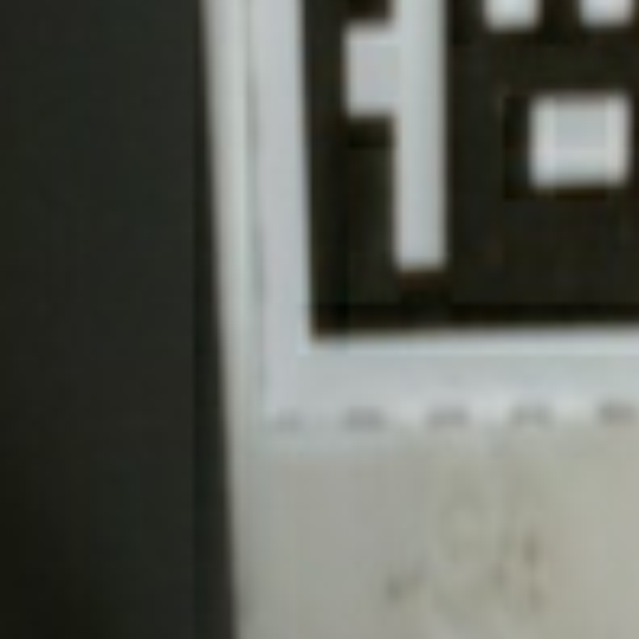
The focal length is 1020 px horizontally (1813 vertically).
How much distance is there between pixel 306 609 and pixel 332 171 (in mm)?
17

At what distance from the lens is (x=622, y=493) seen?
0.210 ft

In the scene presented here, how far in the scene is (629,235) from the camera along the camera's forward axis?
0.199 feet

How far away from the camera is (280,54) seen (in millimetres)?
60

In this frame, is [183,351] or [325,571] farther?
[183,351]

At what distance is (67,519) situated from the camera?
0.23 metres

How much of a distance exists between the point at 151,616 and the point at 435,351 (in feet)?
0.56

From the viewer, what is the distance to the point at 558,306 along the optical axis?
6.2 cm

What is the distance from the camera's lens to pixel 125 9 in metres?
0.25

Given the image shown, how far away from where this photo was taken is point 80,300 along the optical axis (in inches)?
9.31

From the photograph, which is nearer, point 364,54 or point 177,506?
point 364,54

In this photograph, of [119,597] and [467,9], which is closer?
[467,9]

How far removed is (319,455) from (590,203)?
19 millimetres

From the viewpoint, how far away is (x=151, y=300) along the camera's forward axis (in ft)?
0.78

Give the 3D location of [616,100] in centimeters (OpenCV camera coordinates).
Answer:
(1.8, -0.7, 5.9)

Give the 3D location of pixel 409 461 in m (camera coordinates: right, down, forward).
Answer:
(0.006, 0.005, 0.065)

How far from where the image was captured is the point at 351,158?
6.1 centimetres

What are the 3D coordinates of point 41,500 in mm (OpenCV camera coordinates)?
(-59, 22, 228)
